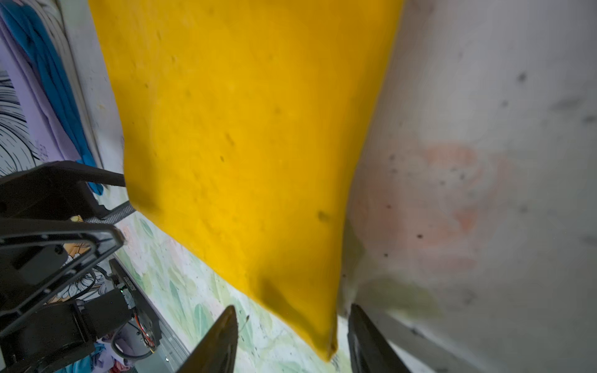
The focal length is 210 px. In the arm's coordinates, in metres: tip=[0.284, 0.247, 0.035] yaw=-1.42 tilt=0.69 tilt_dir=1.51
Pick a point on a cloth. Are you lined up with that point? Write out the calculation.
Cloth: pixel (53, 75)
Going straight down, the gripper lands at: (315, 289)
Gap right in the picture ≈ -0.351 m
Gap up in the picture ≈ 0.126 m
Picture right, in the arm's axes = (cos(yaw), sin(yaw)) = (cos(-1.42), sin(-1.42)) = (0.150, -0.989)
Picture up, in the arm's axes = (-sin(yaw), cos(yaw)) = (0.989, 0.150)
Move = gap right × picture right + gap up × picture up = -0.351 × (0.150, -0.989) + 0.126 × (0.989, 0.150) = (0.072, 0.366) m
Goal = tip + move = (0.284, 0.247) + (0.072, 0.366) = (0.356, 0.613) m
Distance to move = √(0.072² + 0.366²) = 0.373 m
Lined up (within 0.02 m)? 0.373 ≥ 0.02, so no
